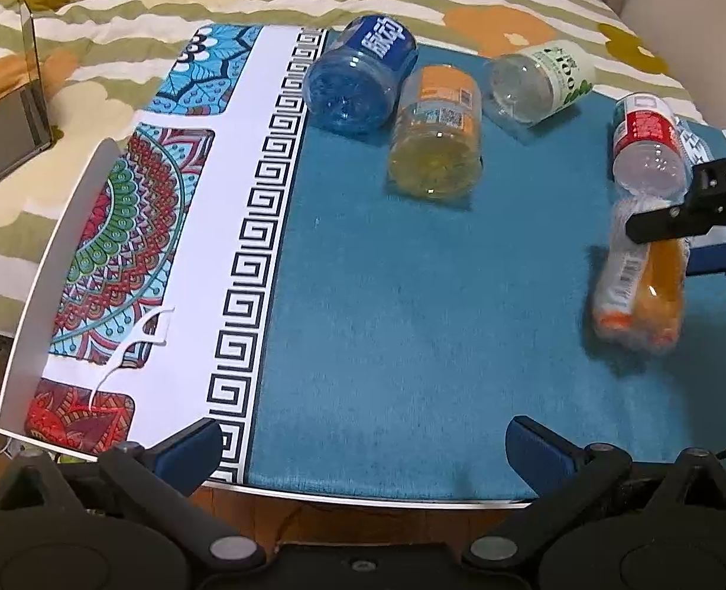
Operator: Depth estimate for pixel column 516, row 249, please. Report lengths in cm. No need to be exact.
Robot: Close to 28 centimetres.
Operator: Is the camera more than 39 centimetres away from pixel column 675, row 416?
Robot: No.
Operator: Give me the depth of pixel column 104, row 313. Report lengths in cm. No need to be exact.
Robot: Its depth is about 22 centimetres.
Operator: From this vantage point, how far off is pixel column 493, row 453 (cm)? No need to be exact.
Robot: I'd say 22 centimetres.
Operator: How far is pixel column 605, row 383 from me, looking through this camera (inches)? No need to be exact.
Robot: About 10 inches.
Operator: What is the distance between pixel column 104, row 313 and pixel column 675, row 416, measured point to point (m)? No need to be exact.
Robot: ~0.37 metres
